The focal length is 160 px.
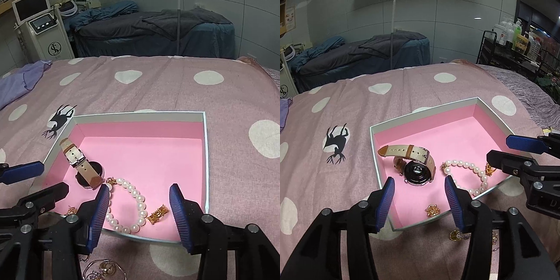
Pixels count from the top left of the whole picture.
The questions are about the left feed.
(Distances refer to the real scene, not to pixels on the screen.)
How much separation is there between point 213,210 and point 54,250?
15.8 centimetres

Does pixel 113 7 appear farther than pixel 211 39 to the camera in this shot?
Yes

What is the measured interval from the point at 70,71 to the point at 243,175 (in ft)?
1.802

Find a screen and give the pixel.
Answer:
(43,21)

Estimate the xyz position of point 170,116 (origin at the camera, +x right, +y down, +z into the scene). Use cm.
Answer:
(3.8, -3.1, 20.2)

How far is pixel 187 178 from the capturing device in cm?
18.5

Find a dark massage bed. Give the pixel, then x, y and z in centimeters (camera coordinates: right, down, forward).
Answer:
[155, 31], at (8.1, -57.6, 71.5)

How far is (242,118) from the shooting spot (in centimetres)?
22.3

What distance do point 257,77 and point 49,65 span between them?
714 millimetres

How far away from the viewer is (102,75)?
0.409 meters

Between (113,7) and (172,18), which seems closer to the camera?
(172,18)

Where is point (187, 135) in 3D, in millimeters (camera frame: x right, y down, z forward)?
(66, -7, 219)

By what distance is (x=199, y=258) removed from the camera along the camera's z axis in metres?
0.120

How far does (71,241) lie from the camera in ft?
0.191

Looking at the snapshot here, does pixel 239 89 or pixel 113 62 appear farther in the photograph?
pixel 113 62

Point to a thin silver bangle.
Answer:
(105, 278)

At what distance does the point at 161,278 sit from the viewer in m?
0.113

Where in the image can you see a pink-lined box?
(205, 160)

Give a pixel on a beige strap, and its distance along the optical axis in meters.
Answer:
(86,170), 0.181 meters

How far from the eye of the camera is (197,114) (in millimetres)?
189

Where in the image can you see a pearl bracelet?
(139,202)

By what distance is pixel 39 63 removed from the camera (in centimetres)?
54.4

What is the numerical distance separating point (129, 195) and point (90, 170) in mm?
55
